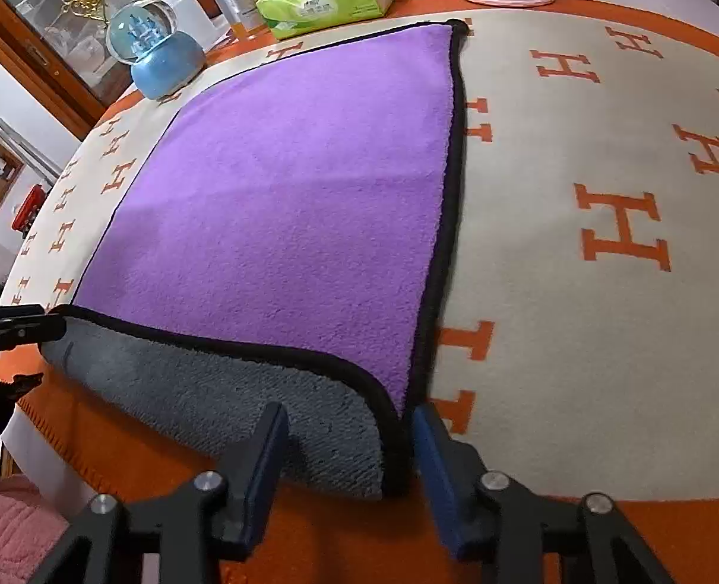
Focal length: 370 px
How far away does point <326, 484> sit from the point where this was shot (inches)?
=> 4.4
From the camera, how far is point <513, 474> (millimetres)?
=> 108
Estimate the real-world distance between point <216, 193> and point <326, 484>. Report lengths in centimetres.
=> 19.3
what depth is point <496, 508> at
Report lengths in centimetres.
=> 6.6
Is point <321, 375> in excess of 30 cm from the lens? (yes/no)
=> No.
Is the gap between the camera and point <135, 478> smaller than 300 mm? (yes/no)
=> Yes.
